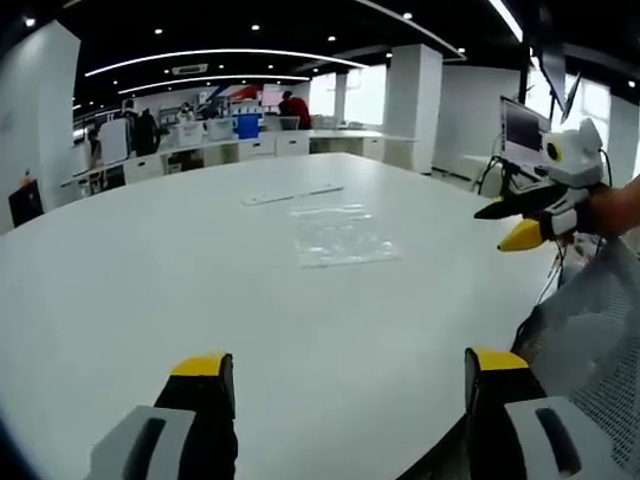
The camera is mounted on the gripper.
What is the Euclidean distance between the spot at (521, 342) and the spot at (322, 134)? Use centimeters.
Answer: 315.5 centimeters.
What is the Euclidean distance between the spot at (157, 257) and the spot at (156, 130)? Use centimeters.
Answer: 231.2 centimeters.
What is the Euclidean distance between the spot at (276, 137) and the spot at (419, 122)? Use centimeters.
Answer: 275.4 centimeters.
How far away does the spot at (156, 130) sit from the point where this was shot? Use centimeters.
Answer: 190.5 centimeters.
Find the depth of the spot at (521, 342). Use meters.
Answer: 0.209 meters.
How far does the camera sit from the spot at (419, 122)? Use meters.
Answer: 3.787 meters.
